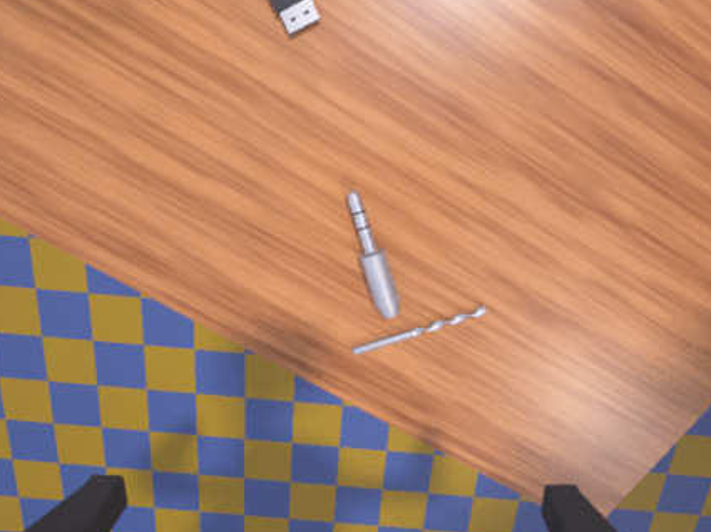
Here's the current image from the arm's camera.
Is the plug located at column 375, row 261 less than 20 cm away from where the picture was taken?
Nope.
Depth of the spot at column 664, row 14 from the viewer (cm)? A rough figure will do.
22
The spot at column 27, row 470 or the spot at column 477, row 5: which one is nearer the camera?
spot at column 477, row 5
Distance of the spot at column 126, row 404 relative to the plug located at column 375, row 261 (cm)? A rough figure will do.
16
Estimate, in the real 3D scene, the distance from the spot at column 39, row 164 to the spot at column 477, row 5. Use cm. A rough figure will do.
21
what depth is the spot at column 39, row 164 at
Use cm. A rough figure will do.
25
